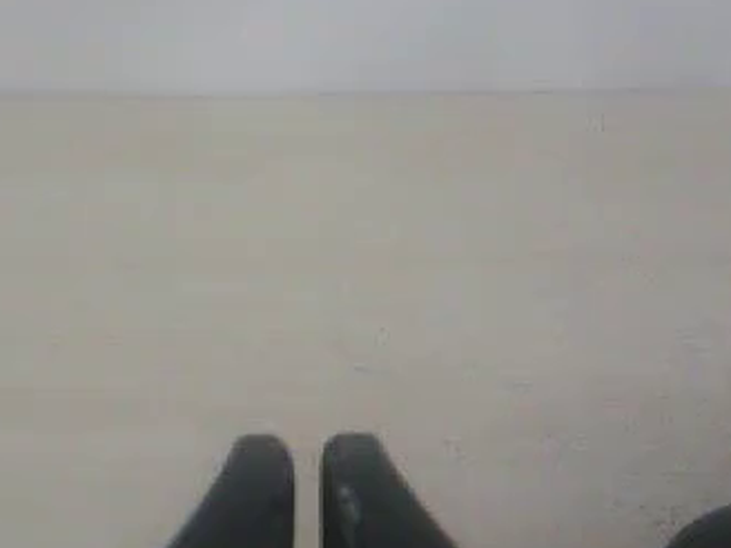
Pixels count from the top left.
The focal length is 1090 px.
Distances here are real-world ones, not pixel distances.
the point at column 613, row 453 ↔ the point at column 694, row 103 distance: 307 mm
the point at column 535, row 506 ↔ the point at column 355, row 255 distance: 161 mm
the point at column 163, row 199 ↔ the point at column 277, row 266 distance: 82 mm
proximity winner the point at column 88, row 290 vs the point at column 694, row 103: The point at column 88, row 290
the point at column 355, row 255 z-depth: 479 mm
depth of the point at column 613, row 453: 377 mm
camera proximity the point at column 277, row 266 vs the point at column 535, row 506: The point at column 535, row 506
